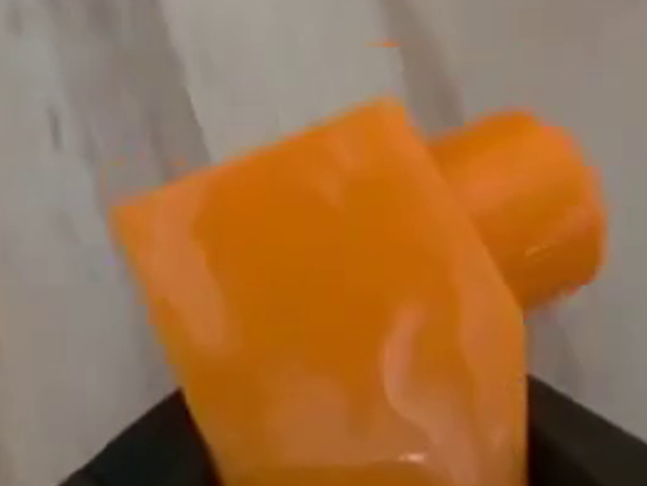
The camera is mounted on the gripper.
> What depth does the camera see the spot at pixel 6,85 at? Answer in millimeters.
~155 millimeters
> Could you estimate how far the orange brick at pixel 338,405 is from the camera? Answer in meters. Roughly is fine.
~0.08 meters
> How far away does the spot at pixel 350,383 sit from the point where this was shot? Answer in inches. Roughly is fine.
~3 inches
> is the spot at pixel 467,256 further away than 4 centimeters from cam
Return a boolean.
True
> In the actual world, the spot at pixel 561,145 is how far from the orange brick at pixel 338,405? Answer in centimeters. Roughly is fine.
~5 centimeters
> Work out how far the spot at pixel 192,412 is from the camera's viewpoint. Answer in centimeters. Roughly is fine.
~8 centimeters
